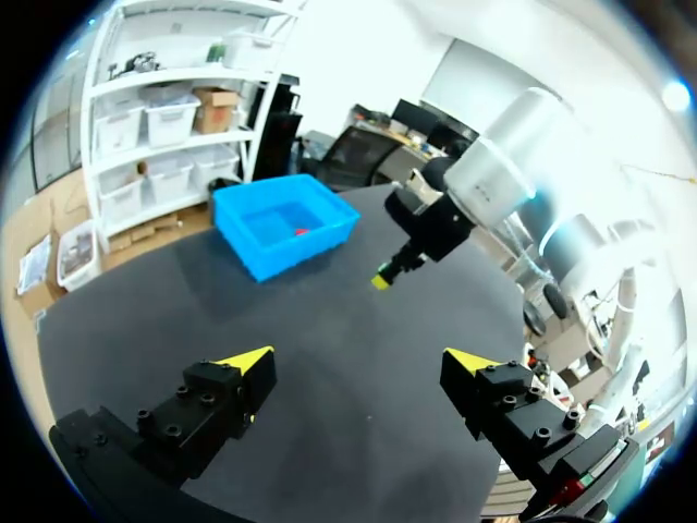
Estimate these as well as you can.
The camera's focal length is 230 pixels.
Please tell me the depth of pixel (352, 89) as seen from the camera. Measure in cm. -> 198.7 centimeters
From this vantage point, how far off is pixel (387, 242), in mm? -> 552 millimeters
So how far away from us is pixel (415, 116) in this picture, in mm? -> 2536 millimeters
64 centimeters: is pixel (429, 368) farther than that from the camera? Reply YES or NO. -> NO
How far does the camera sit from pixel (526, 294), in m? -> 2.303 meters
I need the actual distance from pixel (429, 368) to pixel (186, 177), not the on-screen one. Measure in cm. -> 150.3 centimeters
